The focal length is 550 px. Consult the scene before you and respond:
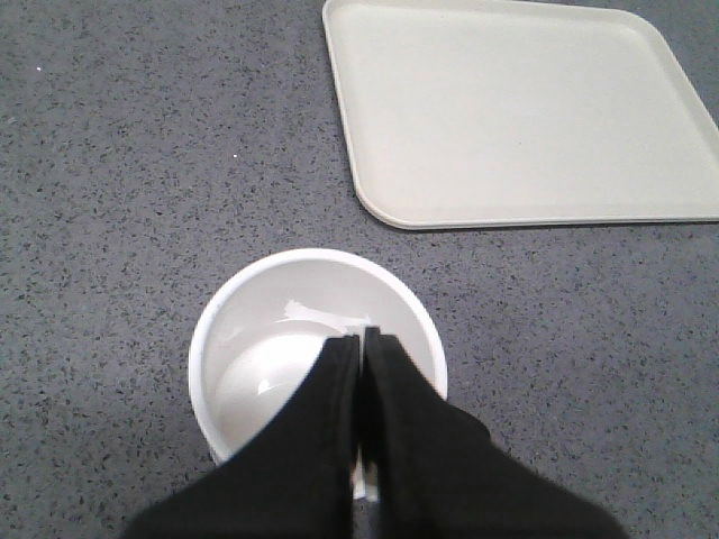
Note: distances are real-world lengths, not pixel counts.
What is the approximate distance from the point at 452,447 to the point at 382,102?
13.43 inches

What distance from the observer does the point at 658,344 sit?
336 mm

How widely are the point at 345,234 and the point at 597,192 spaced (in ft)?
0.607

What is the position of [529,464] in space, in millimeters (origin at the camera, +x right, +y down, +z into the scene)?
(86, 112, 283)

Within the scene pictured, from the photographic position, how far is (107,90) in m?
0.349

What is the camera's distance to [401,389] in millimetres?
93

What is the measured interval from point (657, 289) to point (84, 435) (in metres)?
0.338

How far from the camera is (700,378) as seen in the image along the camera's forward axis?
0.329m

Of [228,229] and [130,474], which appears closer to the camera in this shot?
[130,474]

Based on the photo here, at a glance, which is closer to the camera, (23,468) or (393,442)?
(393,442)

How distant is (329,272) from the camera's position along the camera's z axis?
0.230m

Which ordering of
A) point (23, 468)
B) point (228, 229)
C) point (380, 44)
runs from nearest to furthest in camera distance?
1. point (23, 468)
2. point (228, 229)
3. point (380, 44)

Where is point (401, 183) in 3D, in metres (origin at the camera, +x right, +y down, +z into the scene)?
(0.027, -0.040, 0.357)

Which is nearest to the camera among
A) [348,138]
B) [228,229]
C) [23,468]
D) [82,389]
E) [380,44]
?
[23,468]

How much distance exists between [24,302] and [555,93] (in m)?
0.383

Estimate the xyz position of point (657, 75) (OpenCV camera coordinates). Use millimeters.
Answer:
(251, -142, 469)

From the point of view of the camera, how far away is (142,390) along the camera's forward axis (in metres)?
0.264

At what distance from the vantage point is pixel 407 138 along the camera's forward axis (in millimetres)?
379

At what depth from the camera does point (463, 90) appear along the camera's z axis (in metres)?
0.413

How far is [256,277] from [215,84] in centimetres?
20.1

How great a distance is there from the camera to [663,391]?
12.61 inches

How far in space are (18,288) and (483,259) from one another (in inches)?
10.05

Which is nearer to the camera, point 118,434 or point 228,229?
point 118,434
